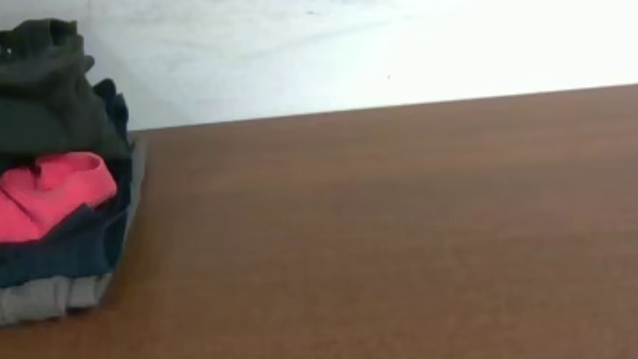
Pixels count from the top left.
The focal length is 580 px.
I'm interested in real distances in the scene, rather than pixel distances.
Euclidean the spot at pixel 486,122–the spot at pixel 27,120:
41.7 cm.
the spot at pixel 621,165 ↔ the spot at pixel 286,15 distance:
32.3 cm.
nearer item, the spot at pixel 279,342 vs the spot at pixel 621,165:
The spot at pixel 279,342.
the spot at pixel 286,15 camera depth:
57.5 cm.
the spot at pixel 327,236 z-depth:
42.6 cm.
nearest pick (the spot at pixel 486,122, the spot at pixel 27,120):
The spot at pixel 27,120.
